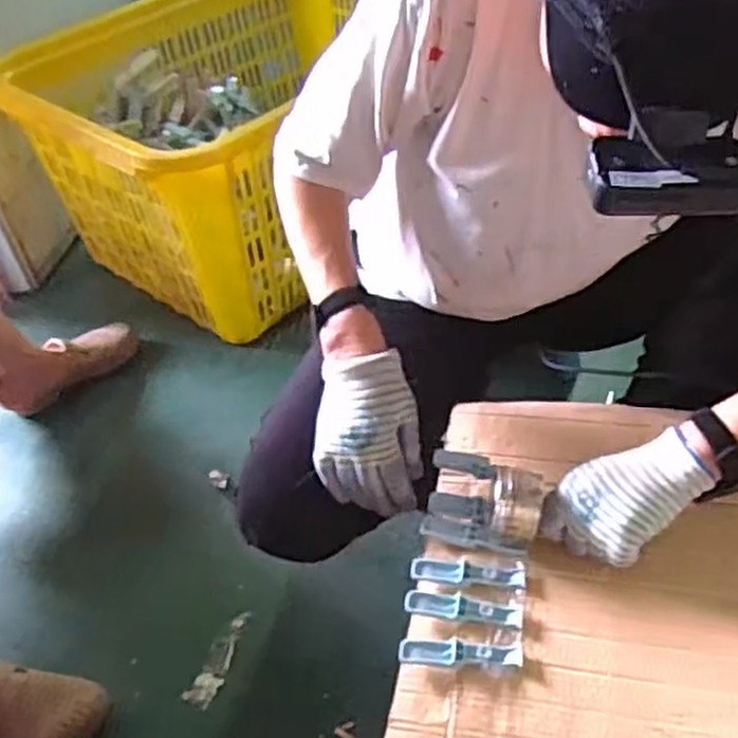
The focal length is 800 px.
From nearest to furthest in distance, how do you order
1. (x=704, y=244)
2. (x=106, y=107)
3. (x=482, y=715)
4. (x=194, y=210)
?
(x=482, y=715), (x=704, y=244), (x=194, y=210), (x=106, y=107)

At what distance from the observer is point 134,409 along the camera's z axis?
1291 mm

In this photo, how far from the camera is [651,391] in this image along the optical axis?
0.909 m

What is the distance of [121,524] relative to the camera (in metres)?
1.205

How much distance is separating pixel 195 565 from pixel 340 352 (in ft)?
1.808

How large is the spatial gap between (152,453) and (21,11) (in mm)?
993

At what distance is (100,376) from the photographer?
132.6 cm

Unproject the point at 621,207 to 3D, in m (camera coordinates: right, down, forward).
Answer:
(0.157, -0.100, 0.493)

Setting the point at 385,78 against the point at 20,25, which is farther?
the point at 20,25

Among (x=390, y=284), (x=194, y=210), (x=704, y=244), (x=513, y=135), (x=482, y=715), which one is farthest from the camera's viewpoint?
(x=194, y=210)

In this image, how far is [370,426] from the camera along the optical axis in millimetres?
726

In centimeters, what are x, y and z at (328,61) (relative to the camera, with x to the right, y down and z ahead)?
(-3.8, -29.7, 78.6)

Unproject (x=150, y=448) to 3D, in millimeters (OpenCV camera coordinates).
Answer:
(-339, 125, 1271)

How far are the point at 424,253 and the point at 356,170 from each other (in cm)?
12.7

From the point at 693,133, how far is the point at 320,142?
1.301 feet

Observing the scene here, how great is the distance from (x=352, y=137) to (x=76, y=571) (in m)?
0.726

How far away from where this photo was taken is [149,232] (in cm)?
131.5

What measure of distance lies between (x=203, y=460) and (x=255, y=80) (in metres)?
0.953

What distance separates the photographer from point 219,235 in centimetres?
125.3

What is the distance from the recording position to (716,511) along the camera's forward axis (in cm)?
73.5

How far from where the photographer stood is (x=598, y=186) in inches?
19.29

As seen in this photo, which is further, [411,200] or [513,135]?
[411,200]

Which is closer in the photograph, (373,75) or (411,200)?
(373,75)
